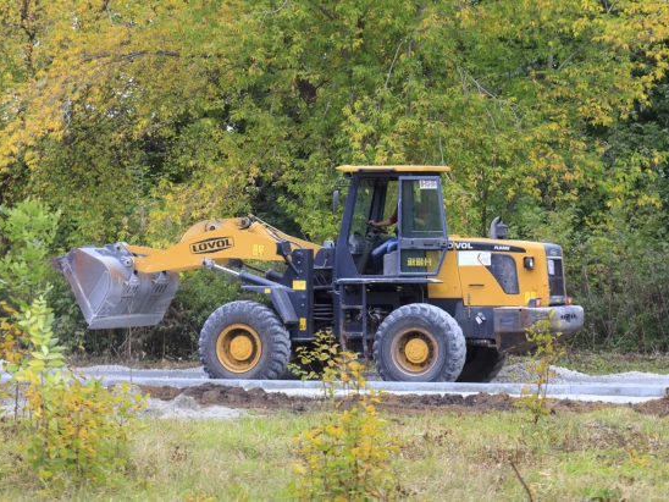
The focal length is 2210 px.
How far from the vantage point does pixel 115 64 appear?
45.1 meters

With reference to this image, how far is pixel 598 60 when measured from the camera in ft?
148

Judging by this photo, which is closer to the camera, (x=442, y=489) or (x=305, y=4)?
(x=442, y=489)

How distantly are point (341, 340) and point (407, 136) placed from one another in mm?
12214

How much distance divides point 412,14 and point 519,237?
22.0 ft

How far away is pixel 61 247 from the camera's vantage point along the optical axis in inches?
2139

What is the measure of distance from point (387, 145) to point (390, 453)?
23124 mm

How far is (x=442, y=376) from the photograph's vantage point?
2756 cm

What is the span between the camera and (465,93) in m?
40.8

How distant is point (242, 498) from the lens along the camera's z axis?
45.2 ft

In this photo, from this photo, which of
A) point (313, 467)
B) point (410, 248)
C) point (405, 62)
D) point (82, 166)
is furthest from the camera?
point (82, 166)

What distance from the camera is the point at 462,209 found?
125ft

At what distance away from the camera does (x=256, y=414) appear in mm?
21171

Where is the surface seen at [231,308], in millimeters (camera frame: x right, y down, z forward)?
(-1393, 775, 29873)

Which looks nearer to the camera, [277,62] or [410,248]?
[410,248]

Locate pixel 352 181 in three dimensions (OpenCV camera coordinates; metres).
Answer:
(0.24, -0.94, 29.86)

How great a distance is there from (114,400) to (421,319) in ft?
41.9

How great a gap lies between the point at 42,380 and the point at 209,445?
316 centimetres

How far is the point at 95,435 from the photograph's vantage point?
46.8 ft

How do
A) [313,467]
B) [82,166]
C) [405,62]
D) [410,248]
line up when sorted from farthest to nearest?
[82,166], [405,62], [410,248], [313,467]

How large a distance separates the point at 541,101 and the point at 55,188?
12112mm

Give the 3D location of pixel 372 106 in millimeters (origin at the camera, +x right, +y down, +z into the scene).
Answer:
(691, -2588, 39751)

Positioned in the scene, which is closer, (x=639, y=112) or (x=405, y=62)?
(x=405, y=62)
